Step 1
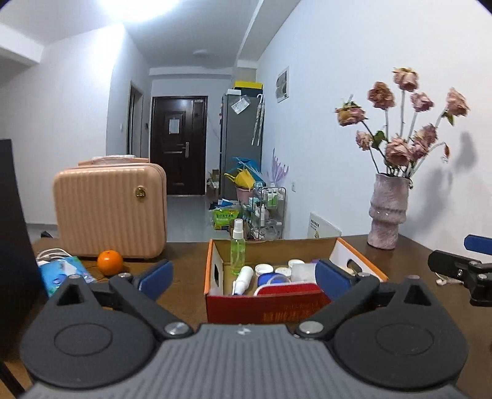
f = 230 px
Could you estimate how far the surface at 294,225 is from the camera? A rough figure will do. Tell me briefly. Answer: Roughly 2.0 m from the viewpoint.
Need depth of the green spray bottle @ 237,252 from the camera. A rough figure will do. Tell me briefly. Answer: It's 0.5 m away.
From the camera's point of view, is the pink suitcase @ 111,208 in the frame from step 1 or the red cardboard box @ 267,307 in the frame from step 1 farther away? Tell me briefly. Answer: The pink suitcase is the farther one.
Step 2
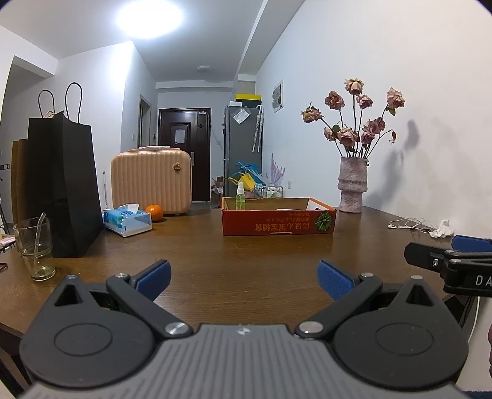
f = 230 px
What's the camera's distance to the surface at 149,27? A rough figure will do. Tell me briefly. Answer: Approximately 2.1 m.
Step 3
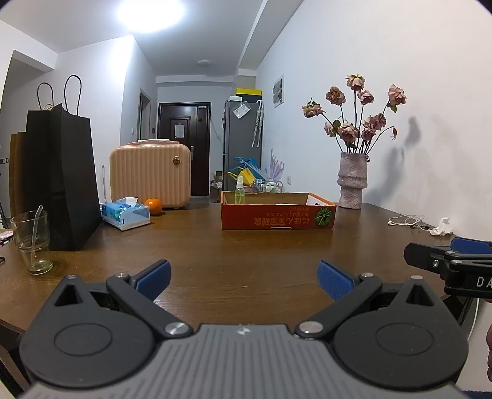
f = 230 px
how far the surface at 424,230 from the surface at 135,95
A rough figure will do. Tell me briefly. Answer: It's about 3.8 m.
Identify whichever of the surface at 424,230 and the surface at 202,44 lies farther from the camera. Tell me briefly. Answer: The surface at 202,44, I'd say.
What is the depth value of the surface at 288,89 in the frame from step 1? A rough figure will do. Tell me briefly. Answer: Estimated at 2.0 m.
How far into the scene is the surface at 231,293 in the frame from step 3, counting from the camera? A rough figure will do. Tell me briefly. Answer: It's roughly 0.3 m from the lens.
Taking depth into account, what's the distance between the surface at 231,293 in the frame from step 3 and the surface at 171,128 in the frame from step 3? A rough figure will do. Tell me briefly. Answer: About 5.1 m.
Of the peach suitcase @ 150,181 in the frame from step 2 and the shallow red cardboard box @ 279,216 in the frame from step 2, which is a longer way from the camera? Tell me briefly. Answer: The peach suitcase is more distant.
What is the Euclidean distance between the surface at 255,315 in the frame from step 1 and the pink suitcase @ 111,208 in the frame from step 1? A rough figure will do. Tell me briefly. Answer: Around 0.4 m.
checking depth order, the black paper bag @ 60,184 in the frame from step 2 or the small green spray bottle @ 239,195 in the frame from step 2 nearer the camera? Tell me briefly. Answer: The black paper bag, by the look of it.
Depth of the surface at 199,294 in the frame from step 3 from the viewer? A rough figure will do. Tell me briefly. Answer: The camera is 0.3 m from the surface at 199,294 in the frame from step 3.
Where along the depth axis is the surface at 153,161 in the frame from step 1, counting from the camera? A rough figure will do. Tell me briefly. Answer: 4.6 m or so.
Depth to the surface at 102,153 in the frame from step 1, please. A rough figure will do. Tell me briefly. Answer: Roughly 2.3 m from the viewpoint.
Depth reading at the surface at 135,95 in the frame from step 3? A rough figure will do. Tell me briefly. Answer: 3.0 m from the camera.
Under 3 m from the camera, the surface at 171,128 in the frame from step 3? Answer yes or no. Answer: No
